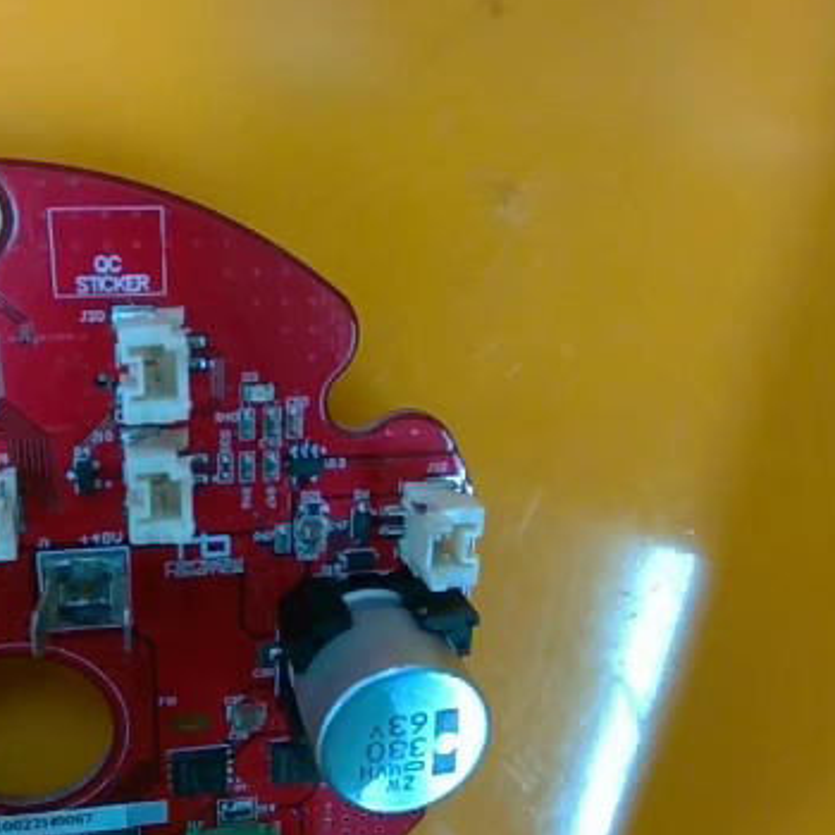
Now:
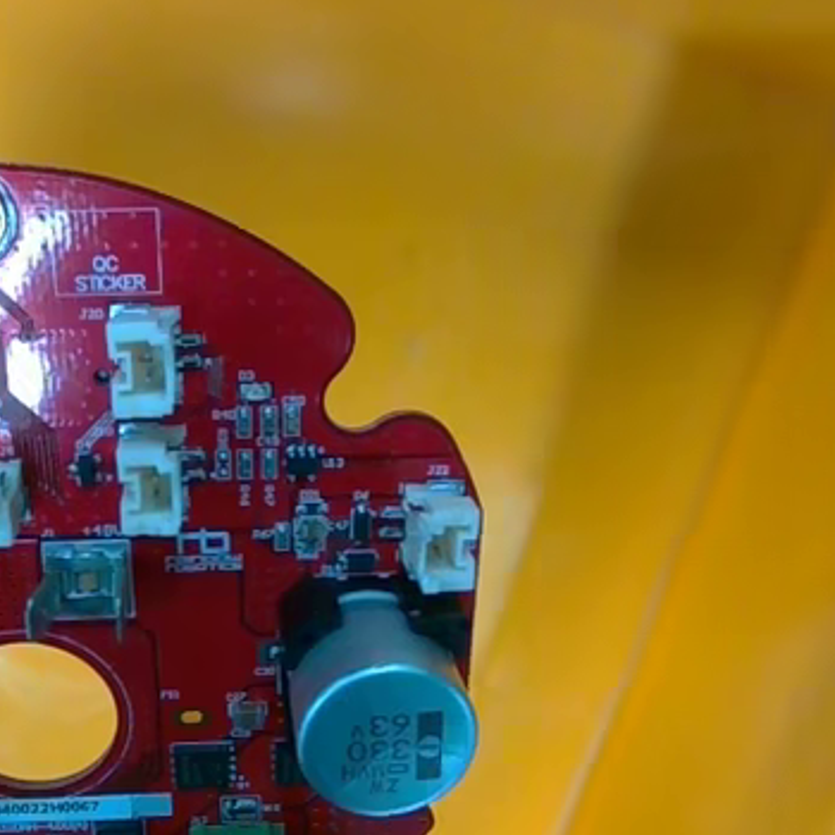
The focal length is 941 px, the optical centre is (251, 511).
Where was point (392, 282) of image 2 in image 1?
[468, 47]
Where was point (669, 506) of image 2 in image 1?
out of view
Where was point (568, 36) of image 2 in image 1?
out of view
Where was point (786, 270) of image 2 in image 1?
out of view
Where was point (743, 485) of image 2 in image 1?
out of view
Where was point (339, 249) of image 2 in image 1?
out of view
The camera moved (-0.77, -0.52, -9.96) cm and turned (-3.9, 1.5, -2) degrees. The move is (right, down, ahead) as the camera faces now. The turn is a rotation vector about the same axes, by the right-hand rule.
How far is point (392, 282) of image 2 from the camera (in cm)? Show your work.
Same point in image 1: (468, 47)
Lens distortion: small
Corrected for the turn = (468, 47) rotated by (3.9, -1.5, 2) degrees = (467, -25)
Shift in y = -25 - 282 = -307 px
Pixels from centre = -25 - 511 = -536 px
Depth = (focal length * move down - pixels from centre * move ahead) / shift = (941 * (-0.52) - (-536) * (-9.96)) / (-307) = (-489.32 - 5338.56) / (-307) = -5827.88 / (-307) = 19.0 cm
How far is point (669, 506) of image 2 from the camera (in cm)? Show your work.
Same point in image 1: out of view, so can't triangulate
Depth: about 21.6 cm
